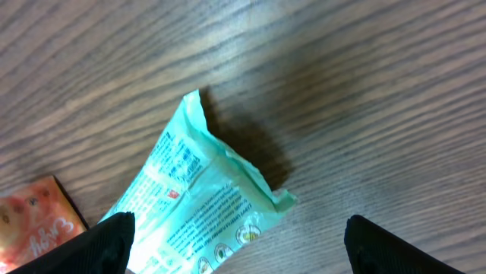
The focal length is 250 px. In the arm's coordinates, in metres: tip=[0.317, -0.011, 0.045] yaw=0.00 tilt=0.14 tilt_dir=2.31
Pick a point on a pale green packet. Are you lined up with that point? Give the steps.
Pale green packet: pixel (200, 199)
Spot straight below the gripper: (246, 191)
Gap right in the image ≈ -0.024 m
Gap up in the image ≈ -0.007 m
Image right, in the arm's axes = (cos(yaw), sin(yaw)) = (cos(0.00), sin(0.00)) = (1.000, 0.000)
Image up, in the arm's axes = (-sin(yaw), cos(yaw)) = (0.000, 1.000)
Move = gap right × image right + gap up × image up = -0.024 × (1.000, 0.000) + (-0.007) × (0.000, 1.000) = (-0.024, -0.007) m
Goal = tip + move = (0.317, -0.011) + (-0.024, -0.007) = (0.293, -0.018) m
Distance to move = √((-0.024)² + (-0.007)²) = 0.025 m
Lined up (within 0.02 m)? 0.025 ≥ 0.02, so no
